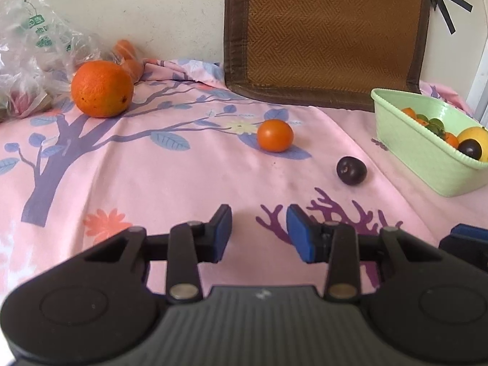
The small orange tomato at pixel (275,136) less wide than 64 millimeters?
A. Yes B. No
A

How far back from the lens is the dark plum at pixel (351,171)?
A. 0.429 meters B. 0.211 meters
B

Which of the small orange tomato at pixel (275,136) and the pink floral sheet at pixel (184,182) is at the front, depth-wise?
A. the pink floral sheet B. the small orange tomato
A

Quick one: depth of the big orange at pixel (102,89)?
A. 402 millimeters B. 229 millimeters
B

